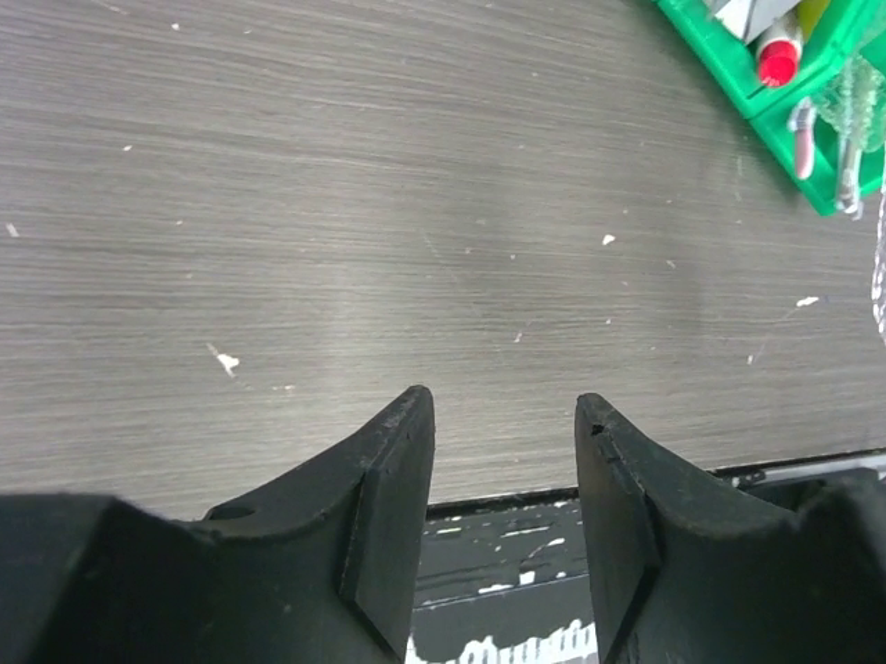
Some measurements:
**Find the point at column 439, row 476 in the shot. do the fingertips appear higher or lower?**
higher

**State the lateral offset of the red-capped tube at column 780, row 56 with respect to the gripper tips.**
19.9 centimetres right

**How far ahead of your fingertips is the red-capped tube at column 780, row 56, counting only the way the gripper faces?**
35.4 centimetres

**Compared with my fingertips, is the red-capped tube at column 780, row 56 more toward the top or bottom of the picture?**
top

